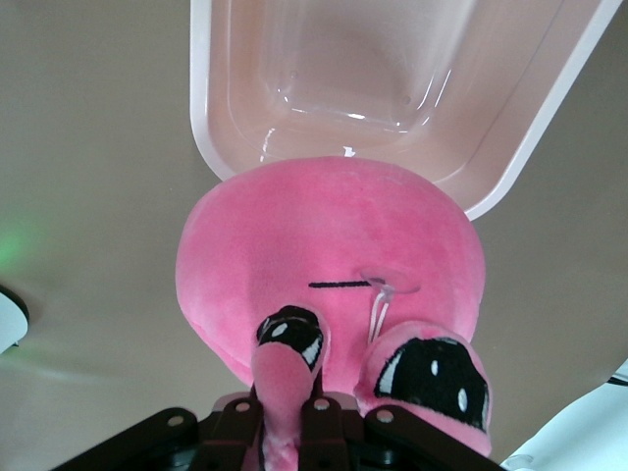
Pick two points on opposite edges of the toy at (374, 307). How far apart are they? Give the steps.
True span ≈ 15.0 cm
Opposite edges: (190, 321), (478, 300)
Span in the image = √((478 − 190)² + (321 − 300)²) = 289 px
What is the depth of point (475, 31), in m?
0.339
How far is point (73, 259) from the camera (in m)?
0.517
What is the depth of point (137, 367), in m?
0.660
